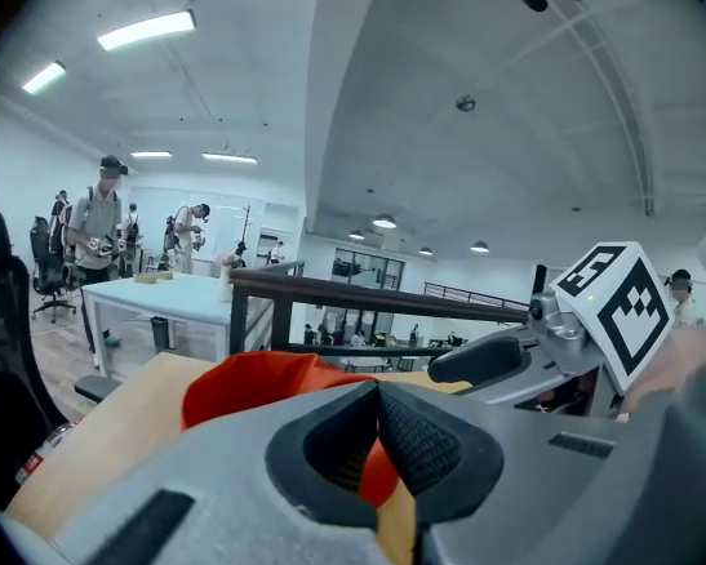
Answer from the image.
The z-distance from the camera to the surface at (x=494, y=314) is 33.3 inches.
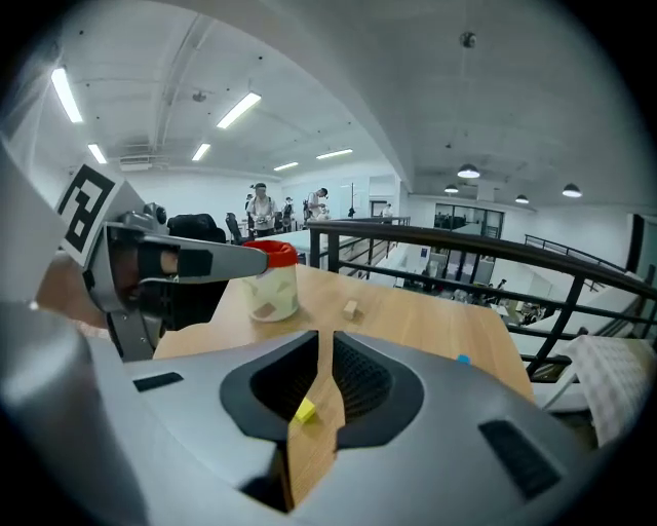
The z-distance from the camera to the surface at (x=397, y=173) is 132.9 inches.
